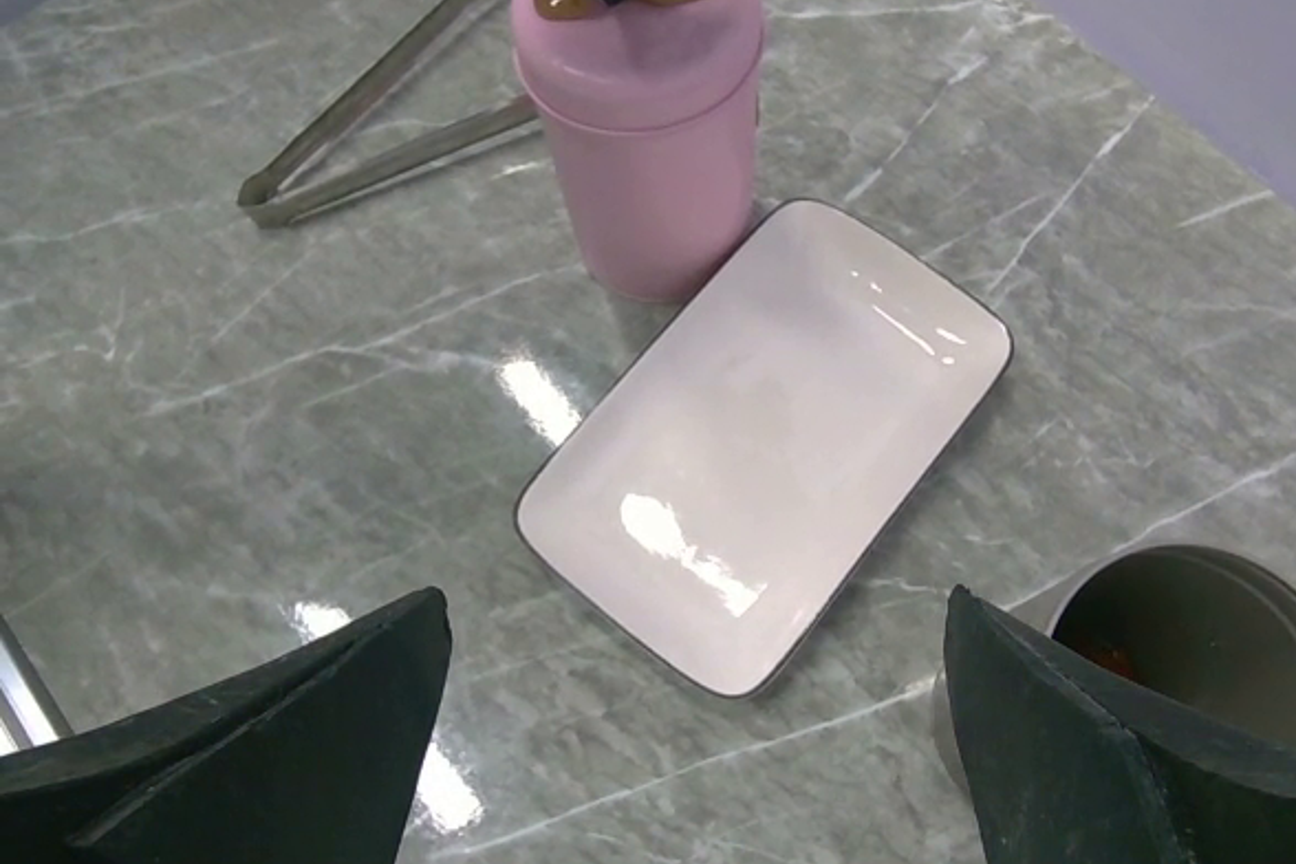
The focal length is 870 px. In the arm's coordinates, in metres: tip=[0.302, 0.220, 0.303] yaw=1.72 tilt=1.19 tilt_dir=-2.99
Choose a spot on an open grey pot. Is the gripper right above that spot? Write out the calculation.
Open grey pot: pixel (1202, 642)
Spot straight below the gripper: (728, 726)
Gap right in the picture: about 0.195 m
Gap up in the picture: about 0.027 m
Picture right, in the arm's axes = (cos(yaw), sin(yaw)) = (cos(1.72), sin(1.72)) = (-0.149, 0.989)
Picture up, in the arm's axes = (-sin(yaw), cos(yaw)) = (-0.989, -0.149)
Move = gap right * picture right + gap up * picture up = 0.195 * (-0.149, 0.989) + 0.027 * (-0.989, -0.149) = (-0.056, 0.189) m
Target = tip + move = (0.302, 0.220) + (-0.056, 0.189) = (0.246, 0.409) m
Length of the move = sqrt((-0.056)^2 + 0.189^2) = 0.197 m
Lined up (within 0.02 m)? 0.197 >= 0.02, so no
